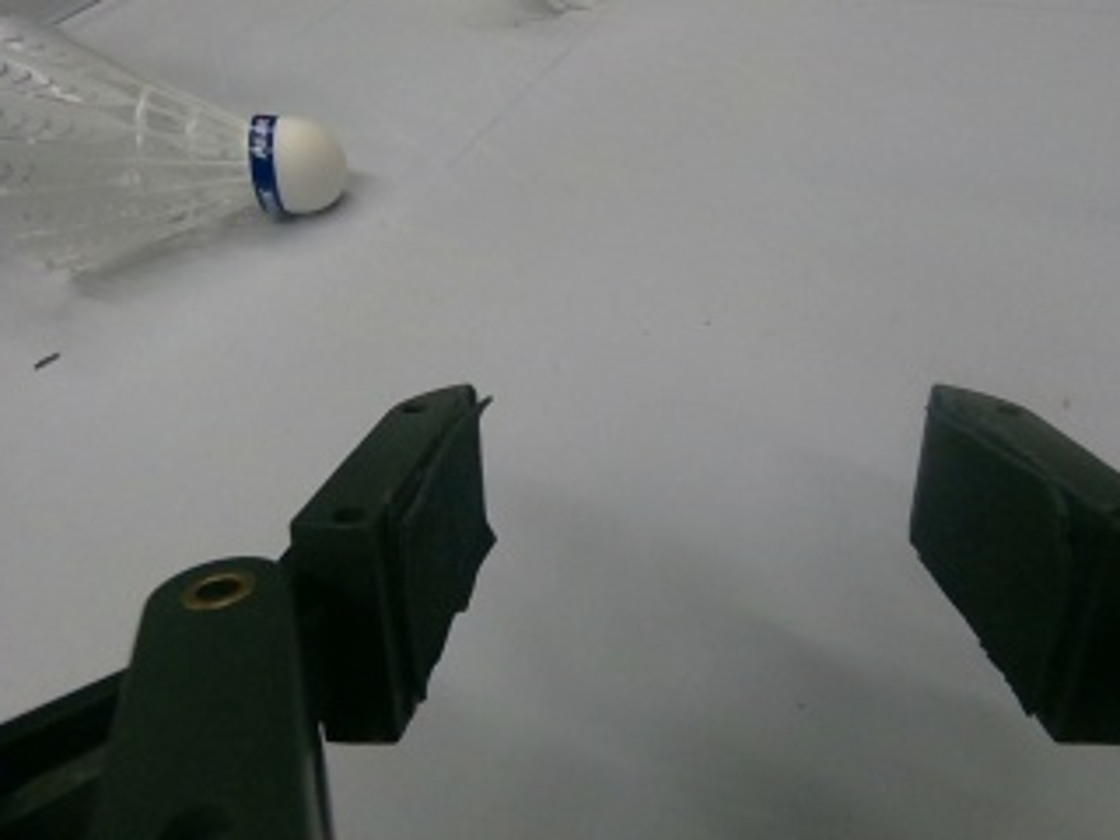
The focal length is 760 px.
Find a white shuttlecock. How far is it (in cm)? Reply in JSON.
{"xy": [113, 166], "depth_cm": 18.5}
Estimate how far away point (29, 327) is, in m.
0.198
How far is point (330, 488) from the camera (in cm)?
7.6
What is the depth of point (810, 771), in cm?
10.9
